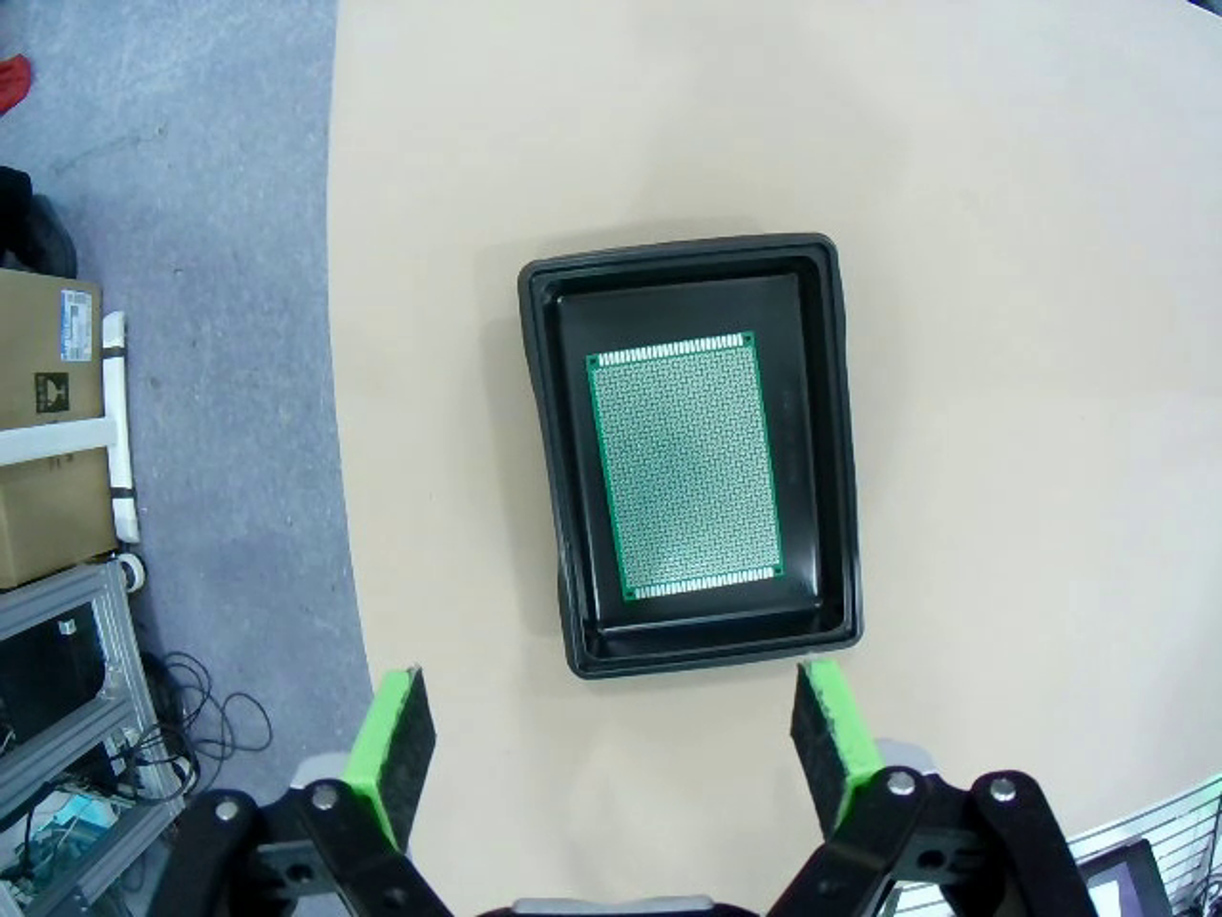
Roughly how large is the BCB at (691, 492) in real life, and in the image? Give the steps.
True span ≈ 12.0 cm
Opposite edges: (669, 342), (706, 590)
Apparent span = √((706 − 669)² + (590 − 342)²) = 251 px
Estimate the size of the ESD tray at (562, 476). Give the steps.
True span ≈ 19.1 cm
Opposite edges: (674, 244), (722, 663)
Apparent span = √((722 − 674)² + (663 − 244)²) = 422 px
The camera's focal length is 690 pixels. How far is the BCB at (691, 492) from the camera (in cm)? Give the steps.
Depth = focal length × true span ÷ apparent span = 690 × 12.0 ÷ 251 = 33.0 cm
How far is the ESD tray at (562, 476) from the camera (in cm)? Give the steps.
Depth = focal length × true span ÷ apparent span = 690 × 19.1 ÷ 422 = 31.2 cm
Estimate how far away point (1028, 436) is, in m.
0.32
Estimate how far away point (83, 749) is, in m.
0.97
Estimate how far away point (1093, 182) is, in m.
0.30
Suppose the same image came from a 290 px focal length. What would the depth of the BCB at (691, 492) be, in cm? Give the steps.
Depth = focal length × true span ÷ apparent span = 290 × 12.0 ÷ 251 = 13.9 cm
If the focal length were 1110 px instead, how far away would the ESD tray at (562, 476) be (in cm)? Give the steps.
Depth = focal length × true span ÷ apparent span = 1110 × 19.1 ÷ 422 = 50.2 cm
